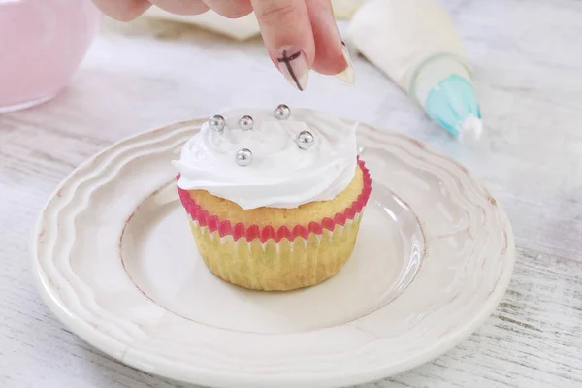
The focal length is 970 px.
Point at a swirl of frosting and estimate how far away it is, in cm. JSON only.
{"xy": [271, 159], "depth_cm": 34.9}
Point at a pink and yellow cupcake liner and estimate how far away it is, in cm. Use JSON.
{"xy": [277, 246], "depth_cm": 35.0}
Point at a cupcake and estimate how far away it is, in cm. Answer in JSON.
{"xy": [273, 196], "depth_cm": 34.0}
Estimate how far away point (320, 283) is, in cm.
36.1
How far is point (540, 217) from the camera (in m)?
0.399
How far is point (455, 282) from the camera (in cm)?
33.6
